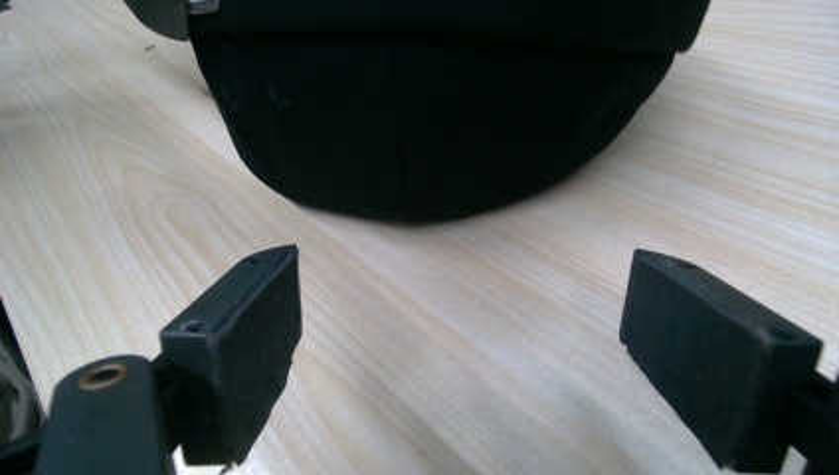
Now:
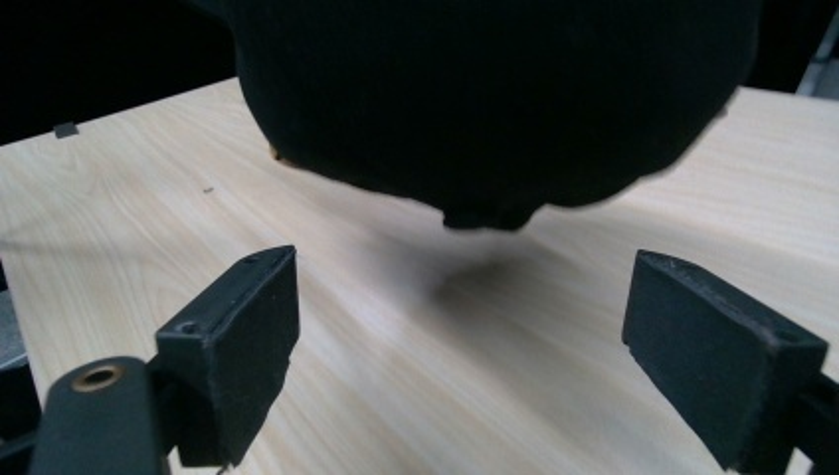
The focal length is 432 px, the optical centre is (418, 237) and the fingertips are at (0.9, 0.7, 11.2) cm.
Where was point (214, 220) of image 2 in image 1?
[158, 73]
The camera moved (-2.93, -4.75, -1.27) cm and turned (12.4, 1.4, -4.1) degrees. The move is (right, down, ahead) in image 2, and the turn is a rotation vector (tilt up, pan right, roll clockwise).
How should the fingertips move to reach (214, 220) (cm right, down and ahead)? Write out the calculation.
Same point in image 1: (158, 73)
Lens distortion: small
With the camera's turn undone = (158, 73) rotated by (-12.4, -1.4, 4.1) degrees = (168, 154)
Shift in y = 154 - 220 = -66 px
Pixels from centre = 154 - 237 = -83 px
Depth = (focal length · move down - pixels from centre · move ahead) / shift = (432 · (-4.75) - (-83) · (-1.27)) / (-66) = (-2052 - 105.41) / (-66) = -2157.41 / (-66) = 32.7 cm
Right of the camera ≈ -15.6 cm
Down from the camera ≈ -1.3 cm
From the fingertips = (right, down, depth) - fingertips = (-15.6, -1.3, 32.7) - (0.9, 0.7, 11.2) = (-16.5, -2.0, 21.5) cm
If I closed now, would that point be between the fingertips? no
